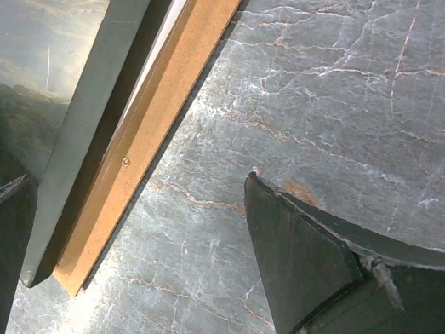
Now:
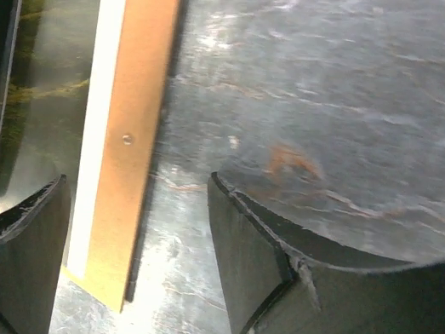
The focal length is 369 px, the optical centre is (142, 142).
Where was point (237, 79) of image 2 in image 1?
[269, 122]
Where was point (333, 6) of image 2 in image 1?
[359, 82]
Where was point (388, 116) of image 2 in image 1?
[385, 174]
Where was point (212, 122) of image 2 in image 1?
[240, 152]
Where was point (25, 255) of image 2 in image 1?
on the gripper
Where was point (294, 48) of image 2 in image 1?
[322, 107]
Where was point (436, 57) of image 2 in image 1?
[428, 137]
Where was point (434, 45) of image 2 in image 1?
[428, 128]
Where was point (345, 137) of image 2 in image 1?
[349, 185]
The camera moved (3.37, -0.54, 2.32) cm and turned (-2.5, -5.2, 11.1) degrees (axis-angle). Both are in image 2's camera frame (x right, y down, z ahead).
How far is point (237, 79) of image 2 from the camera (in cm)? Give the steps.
Same point in image 1: (269, 122)
Lens distortion: small
Without the rotation = (269, 122) rotated by (2.5, 5.2, -11.1) degrees = (300, 76)
Shift in x = 300 − 237 = 63 px
Pixels from centre = 300 − 142 = 158 px
Depth = (focal length × move right − pixels from centre × move ahead) / shift = (369 × 3.37 − 158 × 2.32) / 63 = (1243.53 − 366.56) / 63 = 876.97 / 63 = 13.9 cm
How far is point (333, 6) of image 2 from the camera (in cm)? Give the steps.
Same point in image 1: (359, 82)
Lens distortion: small
Without the rotation = (359, 82) rotated by (2.5, 5.2, -11.1) degrees = (390, 14)
Shift in x = 390 − 333 = 57 px
Pixels from centre = 390 − 142 = 248 px
Depth = (focal length × move right − pixels from centre × move ahead) / shift = (369 × 3.37 − 248 × 2.32) / 57 = (1243.53 − 575.36) / 57 = 668.17 / 57 = 11.7 cm
